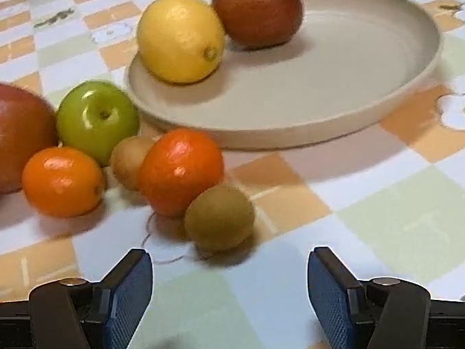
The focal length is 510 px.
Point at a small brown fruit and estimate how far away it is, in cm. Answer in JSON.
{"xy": [132, 163], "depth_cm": 24.0}
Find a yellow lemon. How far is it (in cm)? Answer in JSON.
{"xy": [180, 38], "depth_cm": 29.9}
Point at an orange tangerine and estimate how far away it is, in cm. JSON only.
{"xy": [62, 181], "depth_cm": 23.1}
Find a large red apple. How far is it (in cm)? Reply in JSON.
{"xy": [3, 137], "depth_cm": 24.1}
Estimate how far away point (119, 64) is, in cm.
39.0
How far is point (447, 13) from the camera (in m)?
0.36
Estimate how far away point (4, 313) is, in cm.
8.9
